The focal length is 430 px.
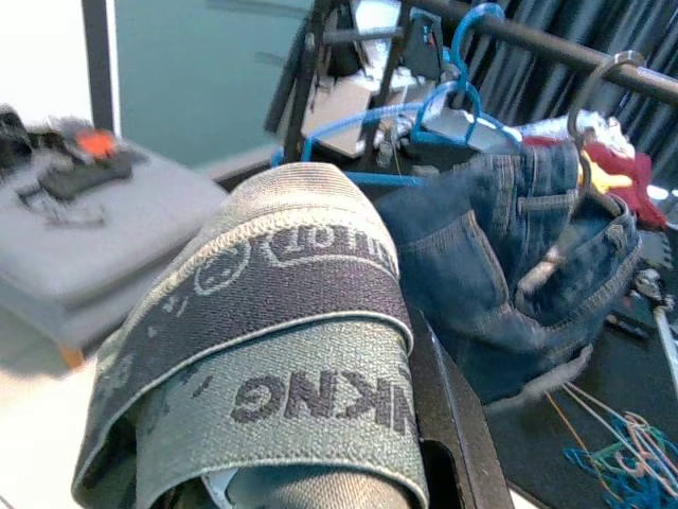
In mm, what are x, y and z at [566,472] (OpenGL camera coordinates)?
(522, -516, -984)

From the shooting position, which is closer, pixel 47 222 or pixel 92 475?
pixel 92 475

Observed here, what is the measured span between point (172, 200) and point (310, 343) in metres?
0.971

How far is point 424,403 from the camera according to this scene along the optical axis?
68 millimetres

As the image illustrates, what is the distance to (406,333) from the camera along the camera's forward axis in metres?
0.069

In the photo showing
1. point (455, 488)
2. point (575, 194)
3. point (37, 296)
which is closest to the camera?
point (455, 488)

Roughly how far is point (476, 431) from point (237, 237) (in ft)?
0.169

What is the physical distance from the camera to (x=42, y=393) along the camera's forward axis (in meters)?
0.860

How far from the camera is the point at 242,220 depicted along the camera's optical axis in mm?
81

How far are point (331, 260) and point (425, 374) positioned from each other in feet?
0.082

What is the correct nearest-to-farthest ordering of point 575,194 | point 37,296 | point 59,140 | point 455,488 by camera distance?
point 455,488 < point 575,194 < point 37,296 < point 59,140

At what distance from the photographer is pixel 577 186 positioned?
0.343 meters

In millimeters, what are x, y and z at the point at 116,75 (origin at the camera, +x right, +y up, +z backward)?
(-595, 458, -1133)

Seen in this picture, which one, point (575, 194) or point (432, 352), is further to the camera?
point (575, 194)

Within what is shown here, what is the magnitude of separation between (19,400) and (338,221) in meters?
1.034

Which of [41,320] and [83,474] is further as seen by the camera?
[41,320]

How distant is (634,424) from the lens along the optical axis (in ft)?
3.710

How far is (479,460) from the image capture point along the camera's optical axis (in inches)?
2.52

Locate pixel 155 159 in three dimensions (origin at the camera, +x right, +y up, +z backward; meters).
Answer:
(-0.459, 0.220, -1.060)

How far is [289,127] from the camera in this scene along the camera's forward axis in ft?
1.727

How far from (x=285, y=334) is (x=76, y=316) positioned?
0.885 metres

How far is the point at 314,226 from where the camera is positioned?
7.7 centimetres

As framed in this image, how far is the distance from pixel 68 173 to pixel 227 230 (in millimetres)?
973
